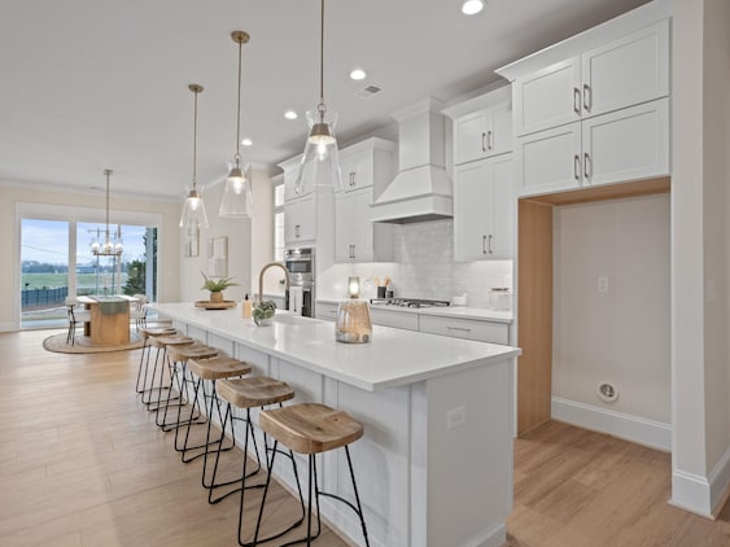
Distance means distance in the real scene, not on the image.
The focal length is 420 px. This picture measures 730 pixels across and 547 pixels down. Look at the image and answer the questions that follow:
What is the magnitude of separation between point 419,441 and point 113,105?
447cm

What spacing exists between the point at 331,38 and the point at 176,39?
3.64ft

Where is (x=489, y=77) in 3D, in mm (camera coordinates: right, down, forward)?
(1055, -1671, 3628)

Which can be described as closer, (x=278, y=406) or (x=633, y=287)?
(x=278, y=406)

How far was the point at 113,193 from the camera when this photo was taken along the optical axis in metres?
9.02

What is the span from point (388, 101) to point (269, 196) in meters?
3.03

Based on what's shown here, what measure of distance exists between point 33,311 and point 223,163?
5.54 metres

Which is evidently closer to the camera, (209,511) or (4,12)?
(209,511)

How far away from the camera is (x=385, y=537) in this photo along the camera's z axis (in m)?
1.81

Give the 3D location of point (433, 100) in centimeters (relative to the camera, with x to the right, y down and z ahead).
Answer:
(64, -163, 401)

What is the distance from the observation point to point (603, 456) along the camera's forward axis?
288 centimetres

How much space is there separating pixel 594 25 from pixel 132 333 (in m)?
8.38

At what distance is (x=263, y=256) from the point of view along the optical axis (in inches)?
255

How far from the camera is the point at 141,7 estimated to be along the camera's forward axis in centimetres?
263

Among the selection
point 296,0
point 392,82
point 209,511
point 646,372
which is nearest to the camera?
point 209,511

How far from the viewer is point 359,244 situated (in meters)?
4.81

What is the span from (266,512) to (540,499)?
1.48 m

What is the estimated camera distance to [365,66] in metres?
3.44

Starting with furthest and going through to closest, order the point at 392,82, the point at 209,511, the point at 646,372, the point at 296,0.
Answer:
the point at 392,82
the point at 646,372
the point at 296,0
the point at 209,511

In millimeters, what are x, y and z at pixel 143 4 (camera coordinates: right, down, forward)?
(-1385, -1680, 2605)

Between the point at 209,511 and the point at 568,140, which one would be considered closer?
the point at 209,511

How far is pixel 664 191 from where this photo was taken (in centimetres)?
293

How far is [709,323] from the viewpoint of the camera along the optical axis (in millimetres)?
2308
